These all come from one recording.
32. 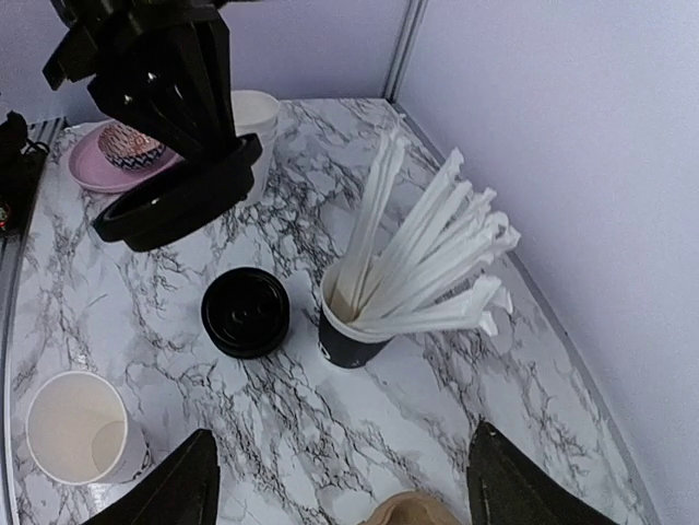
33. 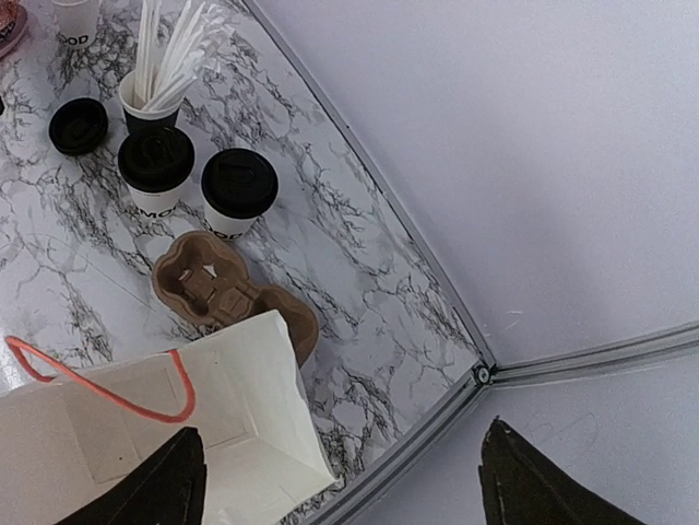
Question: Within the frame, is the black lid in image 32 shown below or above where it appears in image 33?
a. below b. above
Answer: a

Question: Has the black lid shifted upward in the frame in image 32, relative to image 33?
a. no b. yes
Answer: a

